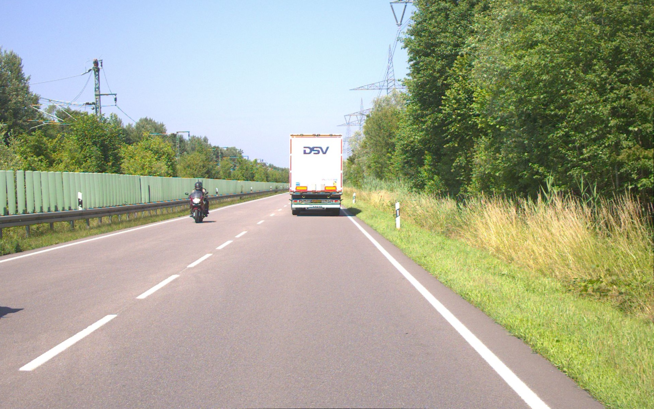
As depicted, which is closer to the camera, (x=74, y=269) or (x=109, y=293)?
(x=109, y=293)

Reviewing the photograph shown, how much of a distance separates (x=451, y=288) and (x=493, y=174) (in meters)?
22.7

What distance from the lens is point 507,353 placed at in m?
10.7

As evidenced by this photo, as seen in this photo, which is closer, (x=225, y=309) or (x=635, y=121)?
(x=225, y=309)

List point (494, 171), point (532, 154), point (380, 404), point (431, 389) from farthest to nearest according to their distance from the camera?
point (494, 171) → point (532, 154) → point (431, 389) → point (380, 404)

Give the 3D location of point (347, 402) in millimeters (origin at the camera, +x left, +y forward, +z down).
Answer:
(-160, 8322, 1430)

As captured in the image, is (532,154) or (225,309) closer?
(225,309)

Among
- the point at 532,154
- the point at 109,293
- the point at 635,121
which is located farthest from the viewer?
the point at 532,154

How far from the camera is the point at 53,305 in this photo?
1462cm

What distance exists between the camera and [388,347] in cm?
1096

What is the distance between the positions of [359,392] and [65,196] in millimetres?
28173

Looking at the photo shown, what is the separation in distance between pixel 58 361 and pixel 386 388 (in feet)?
9.91

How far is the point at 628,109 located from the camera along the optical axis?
88.3ft

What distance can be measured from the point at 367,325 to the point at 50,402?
515cm

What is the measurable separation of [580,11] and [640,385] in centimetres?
1939

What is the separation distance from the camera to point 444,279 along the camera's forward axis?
18990 millimetres

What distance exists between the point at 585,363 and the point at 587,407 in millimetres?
1427

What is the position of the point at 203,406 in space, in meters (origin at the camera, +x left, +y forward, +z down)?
(0.85, 8.11, 1.42)

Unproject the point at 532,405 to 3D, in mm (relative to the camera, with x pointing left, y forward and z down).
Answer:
(-1465, 8234, 1438)

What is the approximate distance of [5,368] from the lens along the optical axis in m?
9.64

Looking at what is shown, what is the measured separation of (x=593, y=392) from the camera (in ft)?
28.1

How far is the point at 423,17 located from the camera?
45994 mm

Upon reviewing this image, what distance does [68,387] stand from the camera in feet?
29.0
